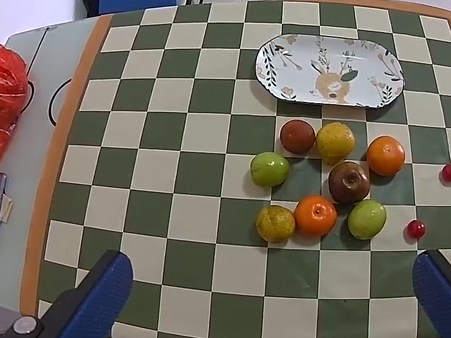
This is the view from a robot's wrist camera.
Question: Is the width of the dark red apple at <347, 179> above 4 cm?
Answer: yes

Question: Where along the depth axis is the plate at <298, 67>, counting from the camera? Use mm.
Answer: 638

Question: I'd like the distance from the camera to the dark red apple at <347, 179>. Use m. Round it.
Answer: 0.50

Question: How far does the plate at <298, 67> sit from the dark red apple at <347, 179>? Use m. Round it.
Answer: 0.25

